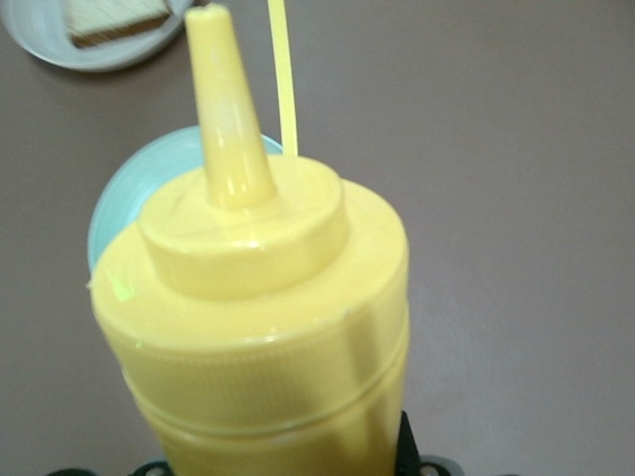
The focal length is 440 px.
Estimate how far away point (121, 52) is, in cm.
44.3
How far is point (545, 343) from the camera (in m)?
0.349
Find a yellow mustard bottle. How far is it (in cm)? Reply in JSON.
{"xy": [263, 341], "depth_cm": 6.4}
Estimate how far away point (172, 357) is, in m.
0.065
